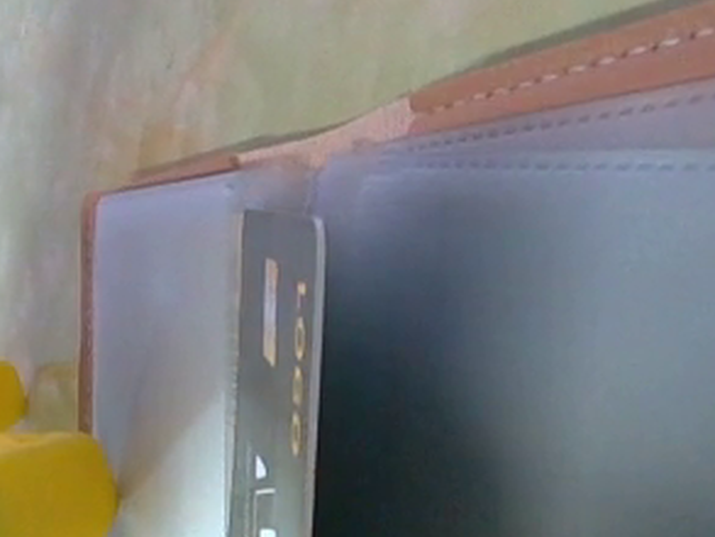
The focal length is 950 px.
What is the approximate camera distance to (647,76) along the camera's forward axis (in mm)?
87

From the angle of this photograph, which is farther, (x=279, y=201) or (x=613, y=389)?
(x=279, y=201)

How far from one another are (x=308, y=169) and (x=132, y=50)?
84 mm

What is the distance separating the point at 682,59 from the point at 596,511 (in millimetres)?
39

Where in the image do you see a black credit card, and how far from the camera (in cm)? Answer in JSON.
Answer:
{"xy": [274, 462], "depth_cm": 10.6}

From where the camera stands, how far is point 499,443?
0.092 meters

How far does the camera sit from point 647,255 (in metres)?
0.083

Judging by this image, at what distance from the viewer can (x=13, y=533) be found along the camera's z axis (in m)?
0.130

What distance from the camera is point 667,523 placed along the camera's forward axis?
0.077m

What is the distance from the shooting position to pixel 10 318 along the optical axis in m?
0.260

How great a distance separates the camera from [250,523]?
0.114 metres

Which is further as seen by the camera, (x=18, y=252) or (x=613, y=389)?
(x=18, y=252)

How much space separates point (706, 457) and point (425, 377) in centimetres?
3.4

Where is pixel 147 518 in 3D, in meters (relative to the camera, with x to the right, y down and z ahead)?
(-0.035, 0.041, 0.151)

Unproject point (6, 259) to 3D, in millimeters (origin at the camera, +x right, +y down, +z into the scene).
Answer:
(-102, -3, 270)

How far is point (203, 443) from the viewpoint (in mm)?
137

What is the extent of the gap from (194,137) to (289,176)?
42 mm

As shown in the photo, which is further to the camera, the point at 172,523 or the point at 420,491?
the point at 172,523
